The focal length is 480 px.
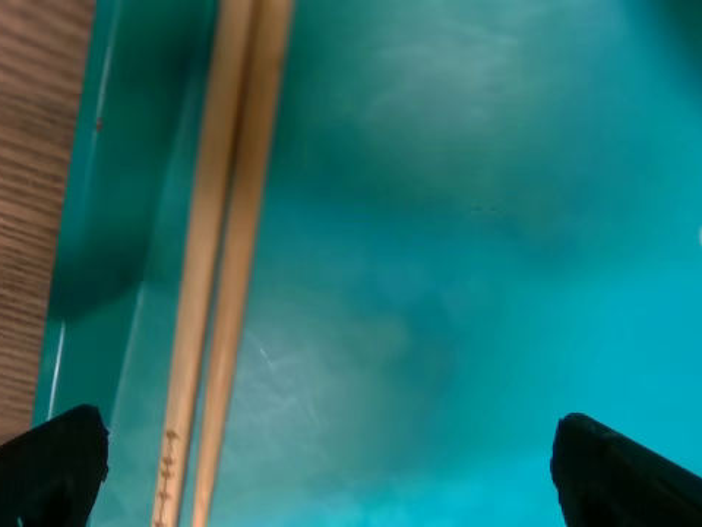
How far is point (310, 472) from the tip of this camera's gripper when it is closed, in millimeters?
62

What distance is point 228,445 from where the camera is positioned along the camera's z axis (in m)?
0.142

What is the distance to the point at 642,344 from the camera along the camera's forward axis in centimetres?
14.4

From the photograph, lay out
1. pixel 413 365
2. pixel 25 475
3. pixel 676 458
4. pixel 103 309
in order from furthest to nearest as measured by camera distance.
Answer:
pixel 676 458, pixel 413 365, pixel 103 309, pixel 25 475

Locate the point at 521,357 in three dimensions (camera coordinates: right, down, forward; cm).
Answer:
(5.0, 2.8, 14.2)

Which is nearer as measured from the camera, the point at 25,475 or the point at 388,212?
the point at 25,475

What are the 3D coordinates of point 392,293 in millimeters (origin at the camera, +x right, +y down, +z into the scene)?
(11, 8, 131)

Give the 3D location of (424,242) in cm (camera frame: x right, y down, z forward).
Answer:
(1.9, -0.6, 12.7)

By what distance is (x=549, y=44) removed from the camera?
11.4 cm

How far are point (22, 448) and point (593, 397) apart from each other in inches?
5.84

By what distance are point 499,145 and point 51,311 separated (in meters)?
0.117

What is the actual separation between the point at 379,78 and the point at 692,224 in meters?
0.095

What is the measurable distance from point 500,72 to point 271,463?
0.418 ft

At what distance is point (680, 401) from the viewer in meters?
0.153

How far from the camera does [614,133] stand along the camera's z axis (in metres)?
0.123

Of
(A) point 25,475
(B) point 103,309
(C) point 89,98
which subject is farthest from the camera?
(B) point 103,309

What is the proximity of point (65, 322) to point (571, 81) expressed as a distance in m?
0.136

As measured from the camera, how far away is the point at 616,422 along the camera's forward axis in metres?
0.153

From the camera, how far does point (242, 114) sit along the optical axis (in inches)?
4.43

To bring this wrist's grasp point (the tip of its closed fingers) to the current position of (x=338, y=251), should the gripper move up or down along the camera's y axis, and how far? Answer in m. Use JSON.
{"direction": "up", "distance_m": 0.037}

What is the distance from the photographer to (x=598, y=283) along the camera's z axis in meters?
0.136

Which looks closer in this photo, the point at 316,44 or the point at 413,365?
the point at 316,44

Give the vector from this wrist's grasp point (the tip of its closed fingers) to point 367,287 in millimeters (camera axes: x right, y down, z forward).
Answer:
(9, -27, 35)

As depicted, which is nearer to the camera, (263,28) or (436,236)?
(263,28)

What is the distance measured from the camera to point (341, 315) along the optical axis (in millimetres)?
132

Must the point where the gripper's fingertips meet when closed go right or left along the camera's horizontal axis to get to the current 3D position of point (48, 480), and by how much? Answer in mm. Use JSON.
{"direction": "left", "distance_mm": 45}

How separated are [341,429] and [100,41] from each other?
11.8 cm
